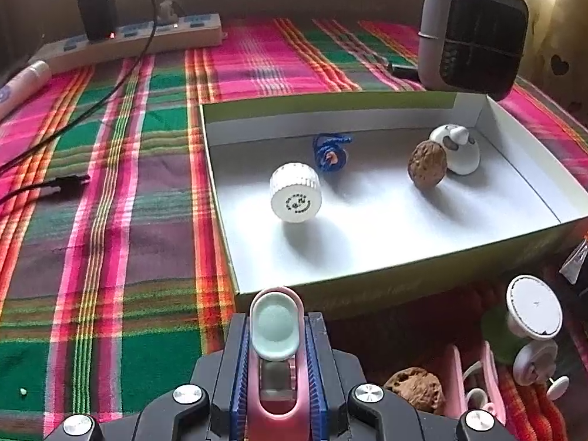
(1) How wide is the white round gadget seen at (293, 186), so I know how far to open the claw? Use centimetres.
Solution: 2.6 centimetres
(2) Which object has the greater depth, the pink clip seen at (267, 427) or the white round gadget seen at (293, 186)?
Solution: the white round gadget
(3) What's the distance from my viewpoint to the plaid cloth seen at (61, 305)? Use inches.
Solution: 6.2 inches
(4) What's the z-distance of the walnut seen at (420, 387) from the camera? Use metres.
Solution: 0.113 metres
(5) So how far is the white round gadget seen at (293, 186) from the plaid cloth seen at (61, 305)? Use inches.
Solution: 5.2 inches
